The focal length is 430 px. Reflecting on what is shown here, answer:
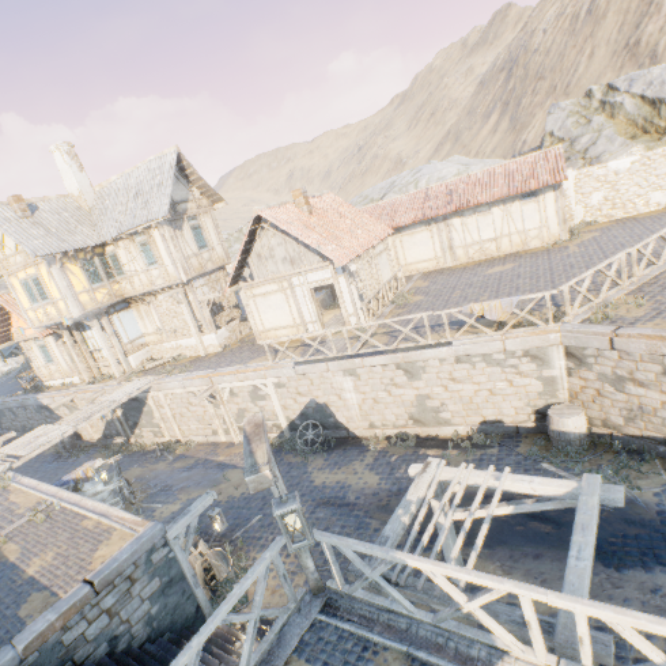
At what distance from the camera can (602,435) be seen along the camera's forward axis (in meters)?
12.8

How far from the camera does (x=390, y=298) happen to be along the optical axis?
21.5 metres

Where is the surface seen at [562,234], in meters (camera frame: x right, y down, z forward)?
(11.63, -4.96, 23.40)

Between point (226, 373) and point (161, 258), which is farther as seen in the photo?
point (161, 258)

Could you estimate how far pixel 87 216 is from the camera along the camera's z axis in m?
23.1

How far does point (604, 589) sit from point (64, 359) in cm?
2770

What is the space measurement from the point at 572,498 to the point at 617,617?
3843mm

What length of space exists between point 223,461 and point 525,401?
11910 mm

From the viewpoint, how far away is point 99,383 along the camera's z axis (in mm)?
22563

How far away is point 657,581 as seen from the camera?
28.0ft

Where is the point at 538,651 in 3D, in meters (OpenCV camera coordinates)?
(2.14, 3.34, 4.45)

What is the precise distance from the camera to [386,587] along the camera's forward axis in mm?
5428

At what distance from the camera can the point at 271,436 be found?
60.8 ft

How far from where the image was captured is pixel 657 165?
23.7 meters

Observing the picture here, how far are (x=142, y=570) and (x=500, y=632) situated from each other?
7302 mm

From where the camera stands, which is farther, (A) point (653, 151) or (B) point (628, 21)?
(B) point (628, 21)

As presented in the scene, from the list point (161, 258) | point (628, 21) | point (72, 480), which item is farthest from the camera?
point (628, 21)

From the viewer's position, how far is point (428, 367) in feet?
48.5

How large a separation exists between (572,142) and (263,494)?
28.9 metres

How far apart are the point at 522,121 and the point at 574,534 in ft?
208

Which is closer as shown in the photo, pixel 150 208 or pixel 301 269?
pixel 301 269

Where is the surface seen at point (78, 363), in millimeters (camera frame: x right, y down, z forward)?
(-14474, 1755, 23747)

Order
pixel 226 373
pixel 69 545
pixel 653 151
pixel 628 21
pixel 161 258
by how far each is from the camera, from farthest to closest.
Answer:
pixel 628 21, pixel 653 151, pixel 161 258, pixel 226 373, pixel 69 545
